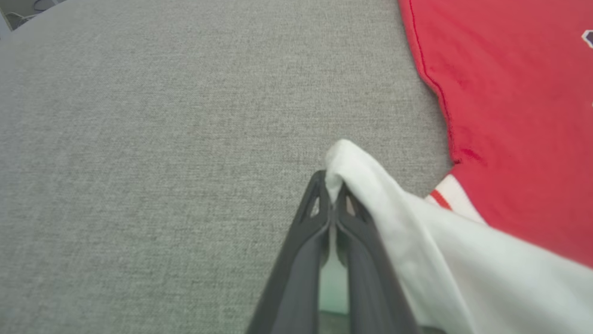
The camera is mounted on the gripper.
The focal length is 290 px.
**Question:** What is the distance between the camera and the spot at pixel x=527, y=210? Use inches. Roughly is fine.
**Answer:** 4

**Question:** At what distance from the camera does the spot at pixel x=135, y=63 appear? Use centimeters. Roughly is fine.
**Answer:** 20

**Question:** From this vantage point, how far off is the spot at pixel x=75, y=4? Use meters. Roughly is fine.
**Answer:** 0.30

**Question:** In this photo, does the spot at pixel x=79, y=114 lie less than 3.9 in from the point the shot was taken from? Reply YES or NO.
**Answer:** NO

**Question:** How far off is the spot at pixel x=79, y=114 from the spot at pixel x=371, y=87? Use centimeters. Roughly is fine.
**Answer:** 17

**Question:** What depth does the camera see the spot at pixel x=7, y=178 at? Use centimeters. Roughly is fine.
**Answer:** 15

